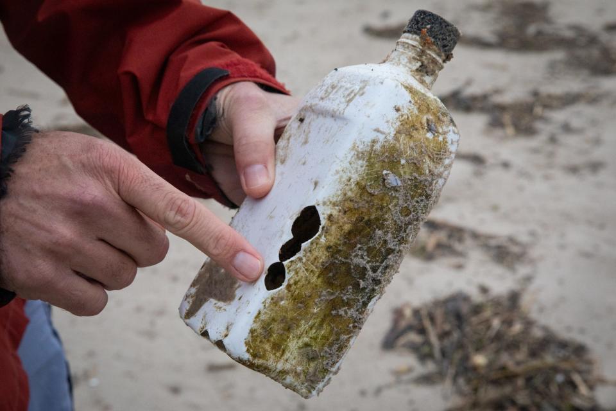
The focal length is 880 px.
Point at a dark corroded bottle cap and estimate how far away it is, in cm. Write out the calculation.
Position in the image: (434, 29)
Edge pixels: (410, 17), (457, 42)
Size in pixels = sqrt((457 - 410)^2 + (42 - 17)^2) = 53 px
Actual size: about 3.0 cm
Depth = focal length * actual size / size in pixels = 880 * 3.0 / 53 = 49.8 cm
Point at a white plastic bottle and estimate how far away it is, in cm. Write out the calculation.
Position in the image: (333, 212)
Edge pixels: (250, 367), (443, 20)
Size in pixels = sqrt((443 - 250)^2 + (367 - 20)^2) = 397 px
Actual size: about 21.3 cm
Depth = focal length * actual size / size in pixels = 880 * 21.3 / 397 = 47.2 cm
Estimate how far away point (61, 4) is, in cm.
57.5
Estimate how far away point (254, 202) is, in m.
0.51
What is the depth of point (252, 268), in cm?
47.0
